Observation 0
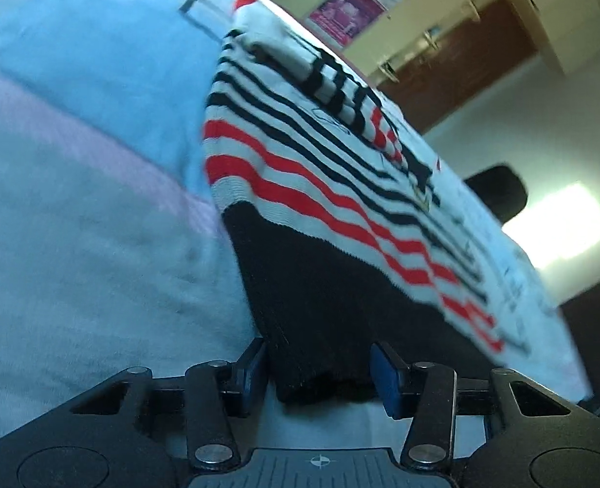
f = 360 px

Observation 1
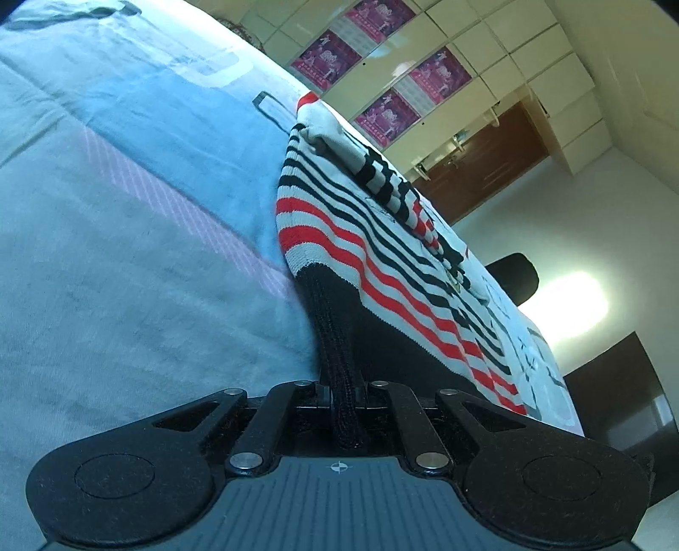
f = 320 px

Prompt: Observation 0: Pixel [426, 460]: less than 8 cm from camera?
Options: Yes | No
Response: Yes

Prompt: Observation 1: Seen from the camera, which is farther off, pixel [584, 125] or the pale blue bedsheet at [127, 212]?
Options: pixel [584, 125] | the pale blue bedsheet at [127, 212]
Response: pixel [584, 125]

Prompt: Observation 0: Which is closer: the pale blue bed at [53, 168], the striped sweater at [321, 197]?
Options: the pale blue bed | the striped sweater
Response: the pale blue bed

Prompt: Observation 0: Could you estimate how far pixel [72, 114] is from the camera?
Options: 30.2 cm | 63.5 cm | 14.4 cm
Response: 14.4 cm

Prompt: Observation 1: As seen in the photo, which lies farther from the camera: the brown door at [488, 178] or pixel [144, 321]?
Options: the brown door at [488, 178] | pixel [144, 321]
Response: the brown door at [488, 178]

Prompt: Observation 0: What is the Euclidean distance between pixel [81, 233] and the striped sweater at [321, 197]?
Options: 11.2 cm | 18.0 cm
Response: 18.0 cm

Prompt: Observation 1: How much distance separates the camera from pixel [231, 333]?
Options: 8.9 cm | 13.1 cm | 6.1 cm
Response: 13.1 cm

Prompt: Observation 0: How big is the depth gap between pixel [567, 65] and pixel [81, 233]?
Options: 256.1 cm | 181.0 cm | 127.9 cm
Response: 256.1 cm

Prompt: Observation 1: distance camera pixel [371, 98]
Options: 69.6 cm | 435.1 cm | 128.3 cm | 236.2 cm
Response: 236.2 cm

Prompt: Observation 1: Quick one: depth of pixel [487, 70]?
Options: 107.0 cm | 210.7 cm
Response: 210.7 cm

